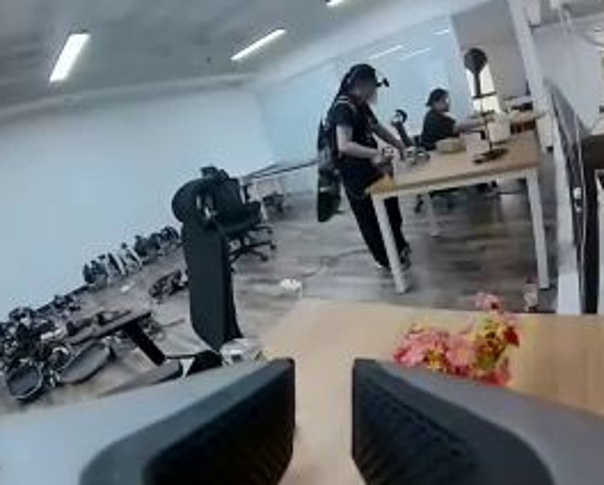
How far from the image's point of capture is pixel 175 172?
18.776ft

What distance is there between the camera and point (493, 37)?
4080 mm

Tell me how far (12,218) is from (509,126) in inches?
232.10

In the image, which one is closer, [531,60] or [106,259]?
[531,60]

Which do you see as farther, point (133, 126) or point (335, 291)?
point (133, 126)

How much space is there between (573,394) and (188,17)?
20.153ft

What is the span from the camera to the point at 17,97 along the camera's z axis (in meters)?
3.87

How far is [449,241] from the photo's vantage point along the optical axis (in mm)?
2769

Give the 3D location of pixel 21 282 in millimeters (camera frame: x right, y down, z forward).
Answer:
(-3951, 664, 4209)

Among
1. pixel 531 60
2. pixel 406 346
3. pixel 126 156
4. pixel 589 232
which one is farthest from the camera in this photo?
pixel 126 156

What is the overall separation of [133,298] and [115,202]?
1.94 metres

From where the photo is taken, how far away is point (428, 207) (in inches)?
111.38

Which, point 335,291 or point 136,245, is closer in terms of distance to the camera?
point 335,291

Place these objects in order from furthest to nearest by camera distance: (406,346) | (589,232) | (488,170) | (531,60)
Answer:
(531,60)
(488,170)
(589,232)
(406,346)

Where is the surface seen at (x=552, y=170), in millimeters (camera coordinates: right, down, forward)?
(2784, -740, 3234)

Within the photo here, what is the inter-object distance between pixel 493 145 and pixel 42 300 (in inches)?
227.07

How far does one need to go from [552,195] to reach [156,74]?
6.15m

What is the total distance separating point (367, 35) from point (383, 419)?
607.2cm

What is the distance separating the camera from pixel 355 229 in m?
3.89

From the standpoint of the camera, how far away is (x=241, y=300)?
10.082 ft

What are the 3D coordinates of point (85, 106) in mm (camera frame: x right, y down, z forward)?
(-3425, -2038, 4684)

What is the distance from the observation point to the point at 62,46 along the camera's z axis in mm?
2889

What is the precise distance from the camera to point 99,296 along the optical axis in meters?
4.42
